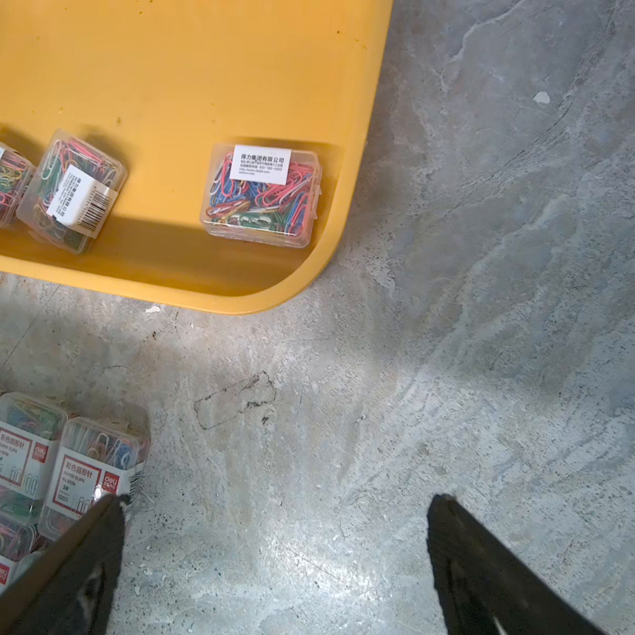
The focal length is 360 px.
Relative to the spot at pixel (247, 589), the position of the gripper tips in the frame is higher.
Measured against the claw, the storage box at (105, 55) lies left.
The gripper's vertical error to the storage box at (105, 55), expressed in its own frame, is 5 inches up.
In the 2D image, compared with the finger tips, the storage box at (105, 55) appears higher.
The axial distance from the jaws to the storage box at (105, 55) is 11 inches.
